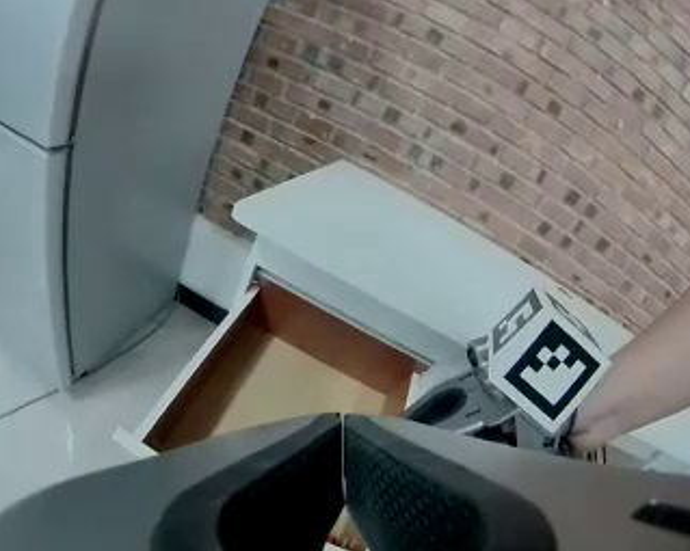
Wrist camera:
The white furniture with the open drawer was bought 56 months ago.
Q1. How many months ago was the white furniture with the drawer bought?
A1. It was bought 56 months ago.

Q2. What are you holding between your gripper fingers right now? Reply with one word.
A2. Nothing

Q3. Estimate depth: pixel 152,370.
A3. Roughly 90.8cm.

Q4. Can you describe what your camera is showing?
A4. Beyond my dark gripper fingers, there is a white piece of furniture with an open drawer by a brick wall, a tall grey unit on the left, and a person's arm beside a patterned marker cube on the right.

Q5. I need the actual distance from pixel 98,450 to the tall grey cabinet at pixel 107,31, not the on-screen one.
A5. Straight line: 90.3cm.

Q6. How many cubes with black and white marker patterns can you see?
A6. There is one cube with black and white marker patterns.

